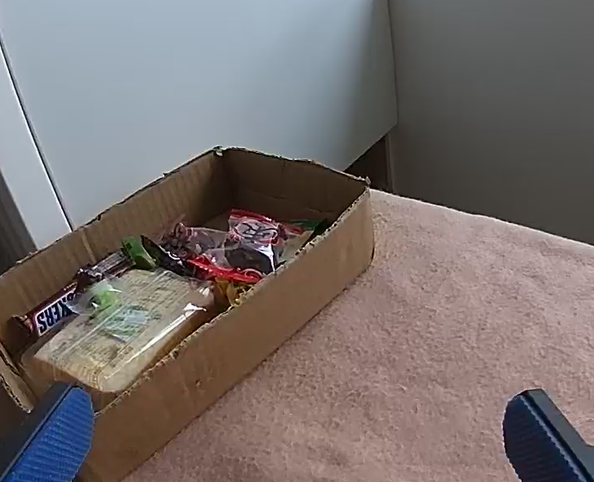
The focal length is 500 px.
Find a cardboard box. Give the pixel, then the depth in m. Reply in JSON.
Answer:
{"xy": [211, 377], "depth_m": 0.269}

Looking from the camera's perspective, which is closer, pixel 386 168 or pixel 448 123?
pixel 448 123

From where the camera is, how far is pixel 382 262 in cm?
37.0

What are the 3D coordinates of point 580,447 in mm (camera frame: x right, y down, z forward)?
(53, 38, 77)

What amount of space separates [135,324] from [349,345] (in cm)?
13.3

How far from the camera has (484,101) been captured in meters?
0.761

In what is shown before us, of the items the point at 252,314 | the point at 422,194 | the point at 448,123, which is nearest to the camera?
the point at 252,314

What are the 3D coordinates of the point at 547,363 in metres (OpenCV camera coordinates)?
(0.150, 0.073, 0.268)

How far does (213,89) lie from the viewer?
1.684 ft

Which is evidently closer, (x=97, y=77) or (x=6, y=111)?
(x=6, y=111)

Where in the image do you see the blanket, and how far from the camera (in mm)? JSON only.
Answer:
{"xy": [456, 426], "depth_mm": 248}

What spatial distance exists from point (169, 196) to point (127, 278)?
0.312ft

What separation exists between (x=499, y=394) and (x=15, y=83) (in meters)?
0.401

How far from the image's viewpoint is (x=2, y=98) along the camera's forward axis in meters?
0.321

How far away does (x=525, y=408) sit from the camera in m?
0.093

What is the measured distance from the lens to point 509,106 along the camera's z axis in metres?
0.738

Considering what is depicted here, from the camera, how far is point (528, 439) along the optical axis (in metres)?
0.091

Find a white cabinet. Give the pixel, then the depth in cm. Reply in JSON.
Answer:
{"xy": [170, 1], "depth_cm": 43.5}

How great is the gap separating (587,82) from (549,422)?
0.723 metres

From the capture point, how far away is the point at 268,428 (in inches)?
10.32
